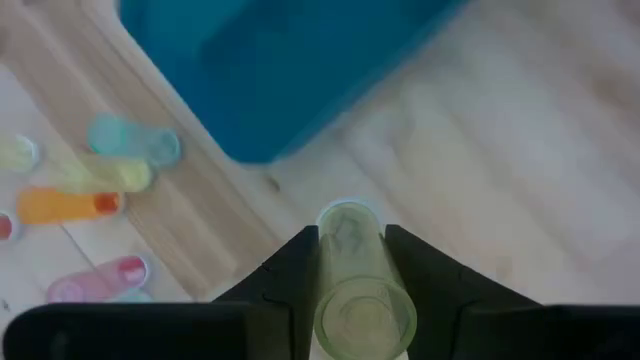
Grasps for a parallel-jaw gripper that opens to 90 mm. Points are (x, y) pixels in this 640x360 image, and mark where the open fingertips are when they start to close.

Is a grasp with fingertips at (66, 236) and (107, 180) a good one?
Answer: Yes

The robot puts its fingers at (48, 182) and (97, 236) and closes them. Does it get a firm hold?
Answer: Yes

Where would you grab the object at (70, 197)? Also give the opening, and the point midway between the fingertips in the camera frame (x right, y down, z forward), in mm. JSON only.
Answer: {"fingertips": [[76, 170], [79, 236]], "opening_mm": 44, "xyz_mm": [-162, 14, 214]}

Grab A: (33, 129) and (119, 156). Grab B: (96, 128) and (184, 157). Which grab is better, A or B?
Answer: B

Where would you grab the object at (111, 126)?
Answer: [[134, 176], [146, 110]]

